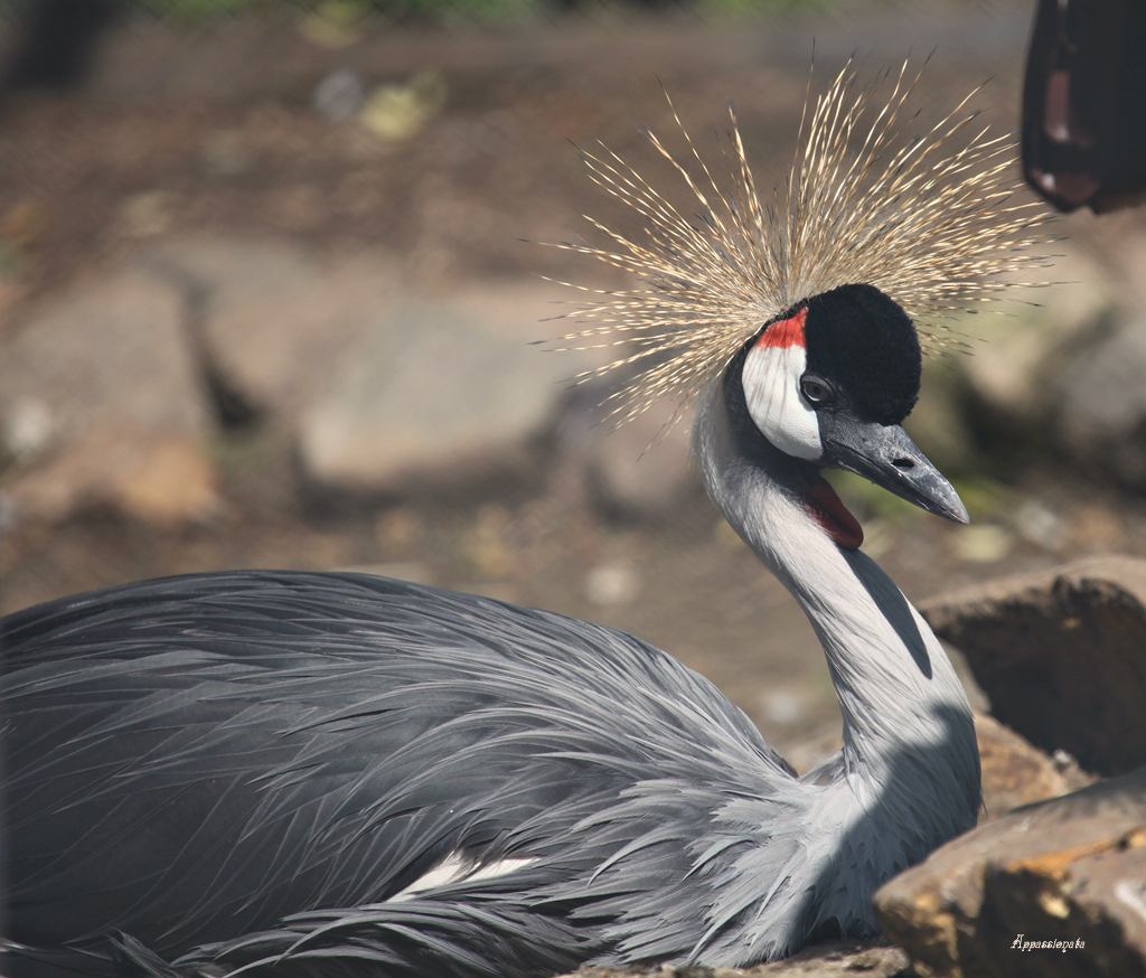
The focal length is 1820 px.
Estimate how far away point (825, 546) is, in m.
0.69
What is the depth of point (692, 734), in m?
0.71
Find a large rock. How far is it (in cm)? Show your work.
Pixel: (439, 393)
Edges: (301, 461), (590, 354)
Size in the image = sqrt((590 - 301)^2 + (461 - 354)^2) = 308 px
Real size ≈ 20.0 cm
Depth = focal length * real size / size in the image = 1820 * 20.0 / 308 = 118.2 cm
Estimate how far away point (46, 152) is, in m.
1.44
